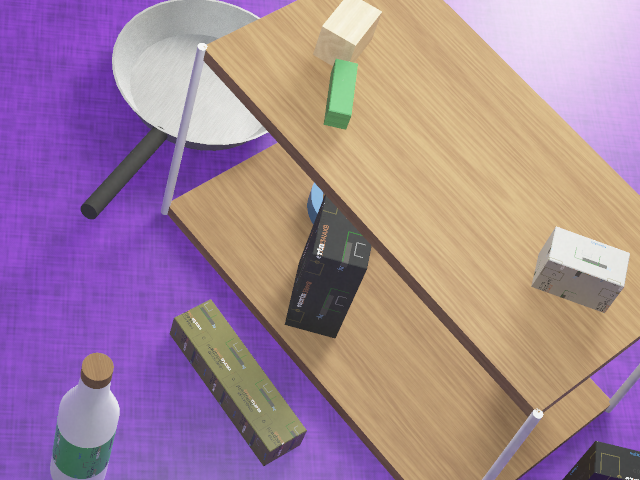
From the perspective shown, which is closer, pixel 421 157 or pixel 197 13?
pixel 421 157

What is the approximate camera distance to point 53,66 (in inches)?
72.90

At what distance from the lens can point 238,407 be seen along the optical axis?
1598 millimetres

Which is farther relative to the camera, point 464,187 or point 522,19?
point 522,19

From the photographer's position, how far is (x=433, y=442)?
1.652 meters

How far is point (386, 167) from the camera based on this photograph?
148.1 cm

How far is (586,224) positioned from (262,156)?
48.4cm

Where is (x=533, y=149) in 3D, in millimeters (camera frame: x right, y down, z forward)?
(226, -96, 1538)

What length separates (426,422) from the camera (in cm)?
166.4

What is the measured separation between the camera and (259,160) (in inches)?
71.60

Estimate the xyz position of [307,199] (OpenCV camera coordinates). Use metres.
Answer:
(-0.015, -0.050, 1.802)

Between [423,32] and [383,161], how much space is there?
0.629 feet

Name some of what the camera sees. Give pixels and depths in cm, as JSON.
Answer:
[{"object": "bottle", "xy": [86, 424], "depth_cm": 142.1}]

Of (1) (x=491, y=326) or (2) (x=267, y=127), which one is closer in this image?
(1) (x=491, y=326)

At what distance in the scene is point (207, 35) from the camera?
1.931m

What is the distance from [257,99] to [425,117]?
18.0 cm

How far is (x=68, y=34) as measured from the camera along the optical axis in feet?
6.186

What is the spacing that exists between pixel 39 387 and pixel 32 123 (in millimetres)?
365
